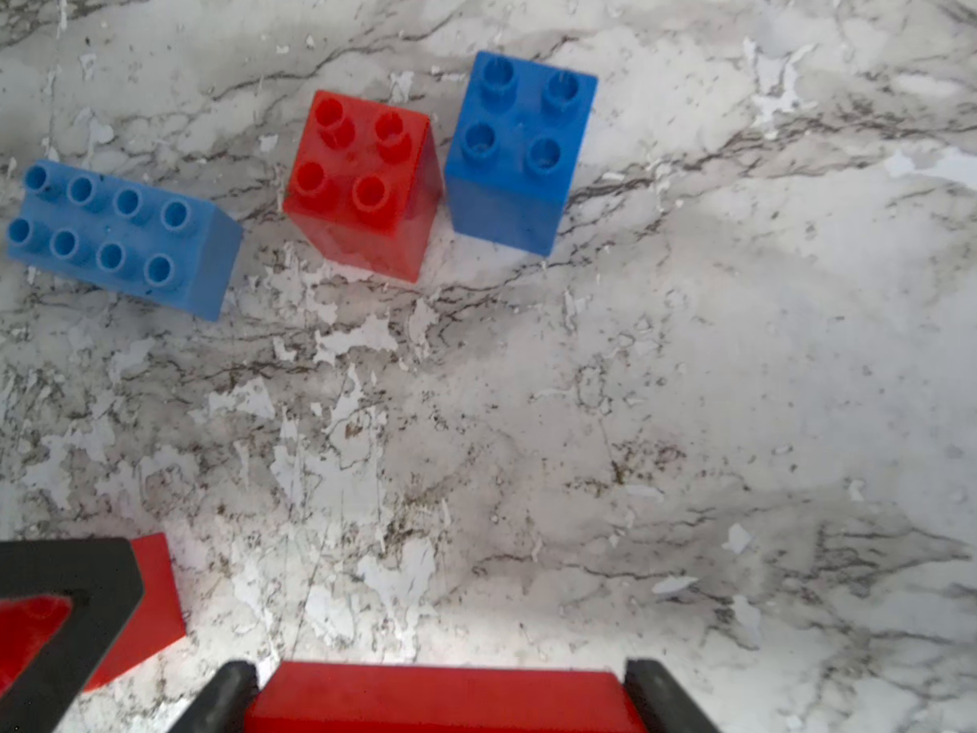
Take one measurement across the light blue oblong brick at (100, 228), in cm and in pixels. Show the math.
Real span ≈ 6.7 cm
Edge pixels: (22, 205), (232, 267)
Apparent span = √((232 − 22)² + (267 − 205)²) = 219 px
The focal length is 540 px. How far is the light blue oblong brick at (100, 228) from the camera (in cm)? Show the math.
Depth = focal length × real span / apparent span = 540 × 6.7 / 219 = 16.5 cm
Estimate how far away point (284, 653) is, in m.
0.166
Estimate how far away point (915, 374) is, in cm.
15.3
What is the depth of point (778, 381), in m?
0.157
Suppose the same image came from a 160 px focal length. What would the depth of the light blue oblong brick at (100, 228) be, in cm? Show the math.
Depth = focal length × real span / apparent span = 160 × 6.7 / 219 = 4.9 cm
